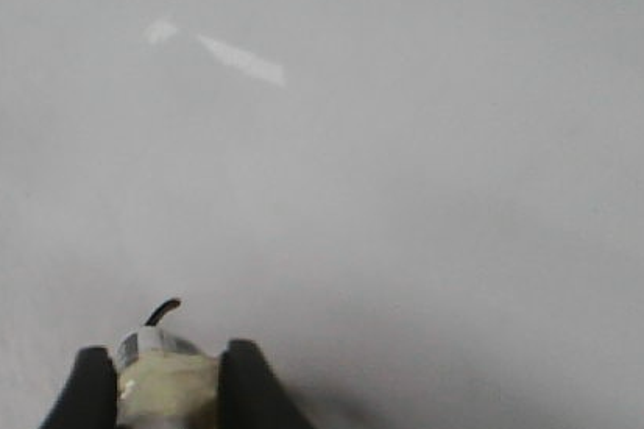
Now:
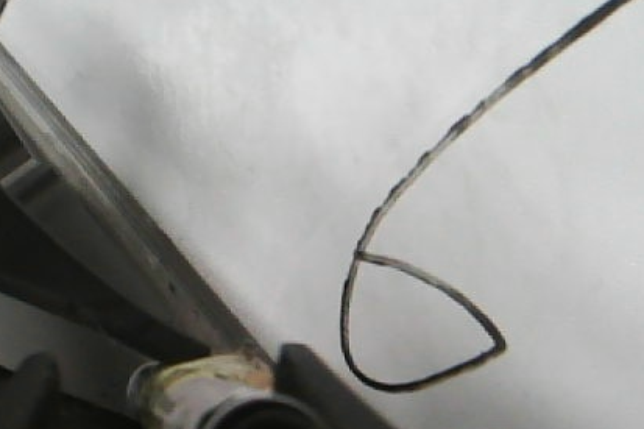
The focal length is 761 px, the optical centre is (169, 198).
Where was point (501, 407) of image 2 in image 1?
out of view
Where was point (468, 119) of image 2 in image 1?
hidden
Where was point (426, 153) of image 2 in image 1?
out of view
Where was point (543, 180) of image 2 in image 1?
out of view
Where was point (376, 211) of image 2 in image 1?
out of view
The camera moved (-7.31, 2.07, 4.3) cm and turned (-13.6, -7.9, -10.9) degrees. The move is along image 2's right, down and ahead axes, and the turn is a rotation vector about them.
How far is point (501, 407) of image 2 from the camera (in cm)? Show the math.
In image 1: out of view, so can't triangulate
Depth by eye: about 18.9 cm
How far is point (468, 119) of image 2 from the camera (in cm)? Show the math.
In image 1: hidden, so can't triangulate
Depth by eye: about 18.6 cm
